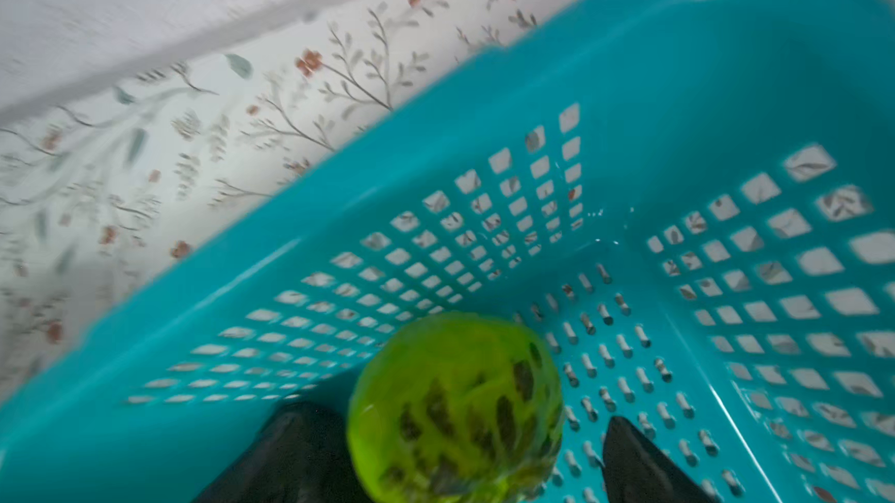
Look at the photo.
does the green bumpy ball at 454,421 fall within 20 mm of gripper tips Yes
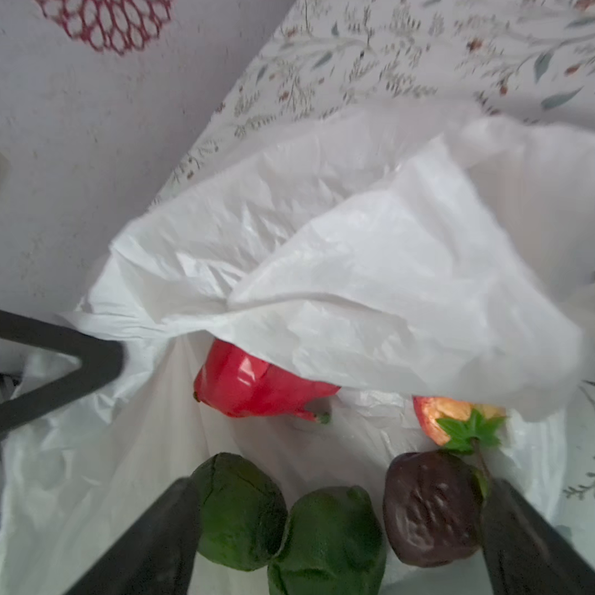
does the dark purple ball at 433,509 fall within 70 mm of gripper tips No
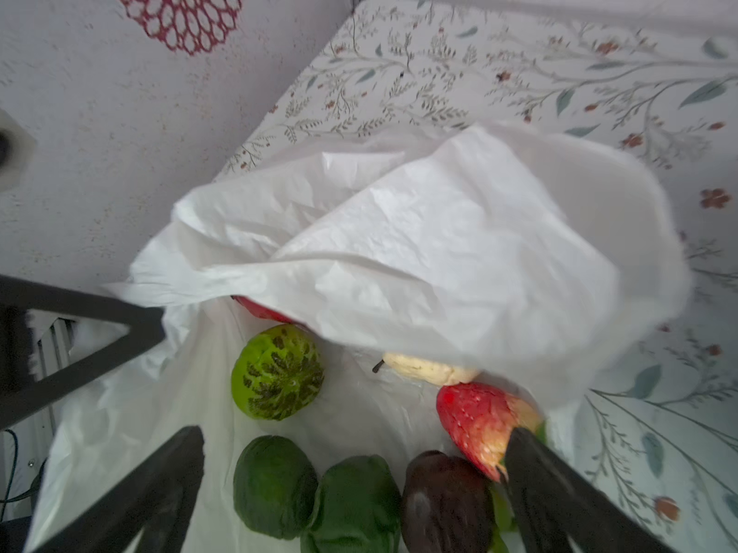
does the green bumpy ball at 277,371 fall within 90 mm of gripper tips No
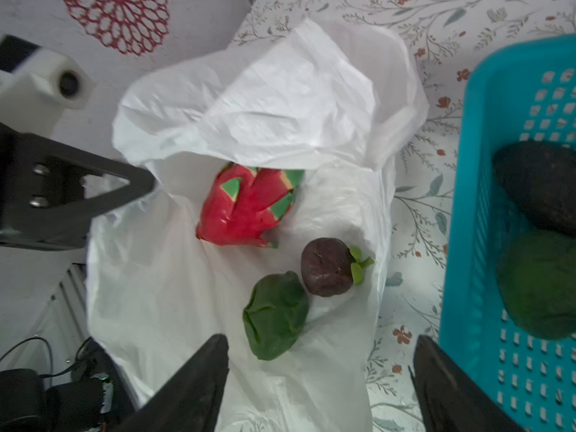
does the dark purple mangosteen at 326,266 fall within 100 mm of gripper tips No
